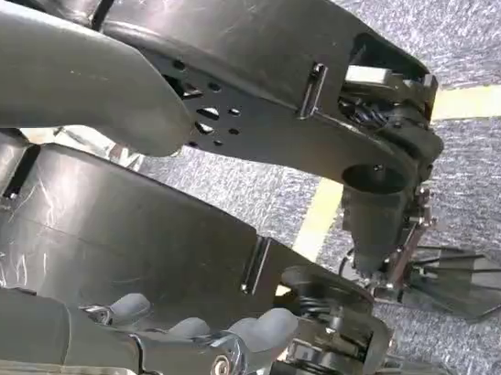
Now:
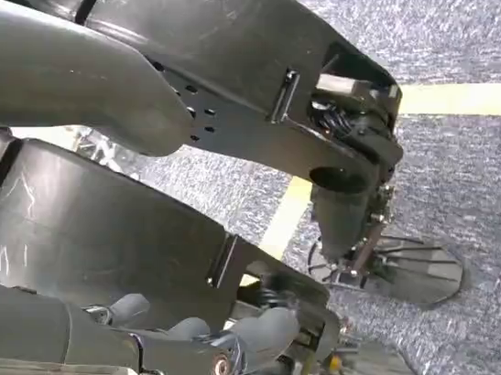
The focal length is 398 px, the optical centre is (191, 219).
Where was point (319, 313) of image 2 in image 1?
[365, 320]
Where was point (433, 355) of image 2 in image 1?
[487, 373]
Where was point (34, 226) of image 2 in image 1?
[53, 232]
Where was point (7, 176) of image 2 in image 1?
[25, 182]
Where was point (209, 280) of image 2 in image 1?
[243, 287]
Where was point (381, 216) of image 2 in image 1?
[421, 219]
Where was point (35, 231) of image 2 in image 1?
[54, 238]
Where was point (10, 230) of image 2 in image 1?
[28, 237]
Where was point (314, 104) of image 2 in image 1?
[343, 102]
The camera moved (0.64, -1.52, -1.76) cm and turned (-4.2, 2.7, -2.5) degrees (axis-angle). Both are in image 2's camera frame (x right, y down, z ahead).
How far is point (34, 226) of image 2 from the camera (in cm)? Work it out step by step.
In image 1: (53, 232)
Lens distortion: small
Without the rotation = (53, 232) rotated by (4.2, -2.7, 2.5) degrees = (32, 196)
Parallax in y = 196 − 226 = -30 px
Pixels from centre = 196 − 219 = -23 px
Depth = (focal length × move down − pixels from centre × move ahead) ÷ parallax = (398 × (-1.52) − (-23) × (-1.76)) ÷ (-30) = (-604.96 − 40.48) ÷ (-30) = -645.44 ÷ (-30) = 21.5 cm
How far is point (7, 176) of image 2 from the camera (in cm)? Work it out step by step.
In image 1: (25, 182)
Lens distortion: small
Without the rotation = (25, 182) rotated by (4.2, -2.7, 2.5) degrees = (3, 143)
Parallax in y = 143 − 176 = -33 px
Pixels from centre = 143 − 219 = -76 px
Depth = (focal length × move down − pixels from centre × move ahead) ÷ parallax = (398 × (-1.52) − (-76) × (-1.76)) ÷ (-33) = (-604.96 − 133.76) ÷ (-33) = -738.72 ÷ (-33) = 22.4 cm
